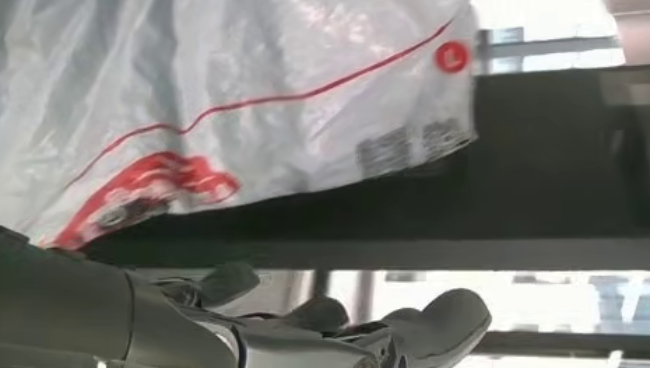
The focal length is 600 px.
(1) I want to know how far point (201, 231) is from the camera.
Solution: 42 cm
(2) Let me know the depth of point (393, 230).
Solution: 39 cm
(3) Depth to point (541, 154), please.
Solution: 40 cm
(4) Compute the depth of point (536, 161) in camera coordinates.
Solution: 40 cm
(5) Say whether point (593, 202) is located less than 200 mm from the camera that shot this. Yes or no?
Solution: no
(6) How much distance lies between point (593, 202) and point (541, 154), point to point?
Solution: 5 cm
